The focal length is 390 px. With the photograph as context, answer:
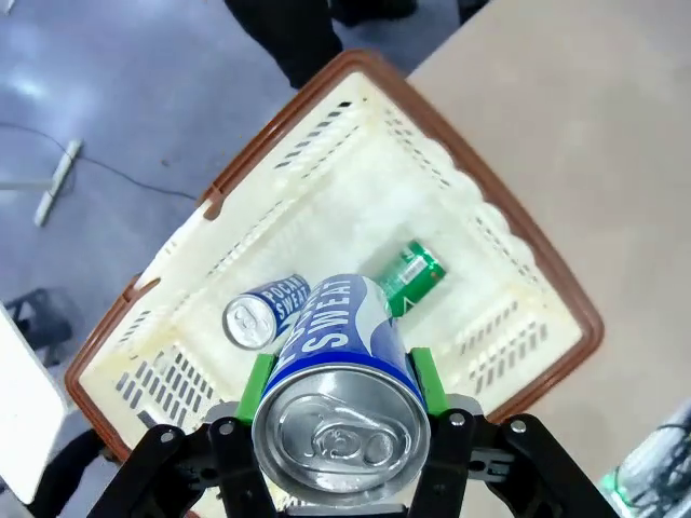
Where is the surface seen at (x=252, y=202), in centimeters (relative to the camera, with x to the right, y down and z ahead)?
(-7.4, -5.2, 30.9)

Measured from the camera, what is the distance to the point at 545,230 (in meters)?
0.41

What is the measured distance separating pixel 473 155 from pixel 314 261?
261mm

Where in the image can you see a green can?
[410,276]

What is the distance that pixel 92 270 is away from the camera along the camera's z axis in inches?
58.83

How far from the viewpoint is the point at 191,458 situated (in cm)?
9.3

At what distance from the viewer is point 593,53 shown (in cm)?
36.2

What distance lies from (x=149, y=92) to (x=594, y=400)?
66.92 inches

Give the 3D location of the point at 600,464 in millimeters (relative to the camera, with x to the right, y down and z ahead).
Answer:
(374, 289, 430)

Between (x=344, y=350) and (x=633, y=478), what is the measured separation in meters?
0.84

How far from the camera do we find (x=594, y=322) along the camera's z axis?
21.6 centimetres

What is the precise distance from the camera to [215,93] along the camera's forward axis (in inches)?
51.60

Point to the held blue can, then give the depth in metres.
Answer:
(337, 372), 0.107 metres

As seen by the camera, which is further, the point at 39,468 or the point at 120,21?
the point at 120,21

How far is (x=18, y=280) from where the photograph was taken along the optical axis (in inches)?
62.20

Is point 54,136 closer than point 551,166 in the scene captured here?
No

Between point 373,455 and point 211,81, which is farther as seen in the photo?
point 211,81

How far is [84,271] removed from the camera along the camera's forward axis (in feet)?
4.93

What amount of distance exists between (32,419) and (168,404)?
520 mm
